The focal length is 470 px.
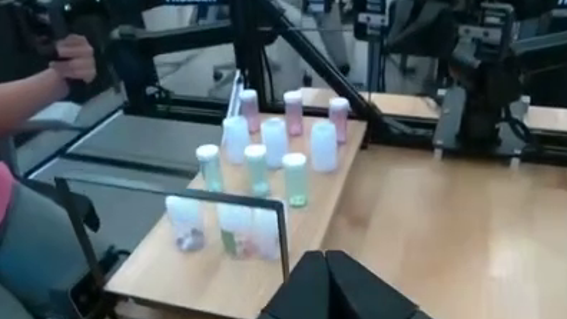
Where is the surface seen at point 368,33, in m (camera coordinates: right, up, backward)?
(0.112, 0.163, -0.610)

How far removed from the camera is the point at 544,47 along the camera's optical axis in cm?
59.7

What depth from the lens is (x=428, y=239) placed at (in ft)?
1.789

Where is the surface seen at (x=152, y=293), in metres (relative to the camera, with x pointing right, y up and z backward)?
(-0.130, -0.135, -0.450)

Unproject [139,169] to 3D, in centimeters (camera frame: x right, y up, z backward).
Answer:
(-76.2, -5.7, -245.2)

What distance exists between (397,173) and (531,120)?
0.288 metres

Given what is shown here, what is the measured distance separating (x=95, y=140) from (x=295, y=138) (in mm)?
2393

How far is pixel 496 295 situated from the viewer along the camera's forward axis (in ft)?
1.513

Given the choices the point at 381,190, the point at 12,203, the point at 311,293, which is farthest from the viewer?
the point at 12,203

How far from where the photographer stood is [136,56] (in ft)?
2.783

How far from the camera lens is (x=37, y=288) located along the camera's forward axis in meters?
0.812

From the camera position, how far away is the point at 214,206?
0.565 m

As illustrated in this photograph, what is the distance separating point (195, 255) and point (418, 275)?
0.810 ft

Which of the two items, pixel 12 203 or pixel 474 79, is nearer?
pixel 474 79

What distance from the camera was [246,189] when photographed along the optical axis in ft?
1.949

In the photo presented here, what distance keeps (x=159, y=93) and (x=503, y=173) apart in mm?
629

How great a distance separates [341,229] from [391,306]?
510 mm

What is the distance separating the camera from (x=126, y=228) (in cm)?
198.3

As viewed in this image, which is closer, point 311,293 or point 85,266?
point 311,293

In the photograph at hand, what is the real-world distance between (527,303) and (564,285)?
5.2 cm

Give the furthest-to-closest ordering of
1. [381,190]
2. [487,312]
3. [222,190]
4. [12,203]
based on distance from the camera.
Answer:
[12,203]
[381,190]
[222,190]
[487,312]

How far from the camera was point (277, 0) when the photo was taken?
2.368 ft

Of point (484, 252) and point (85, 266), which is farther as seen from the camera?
point (484, 252)
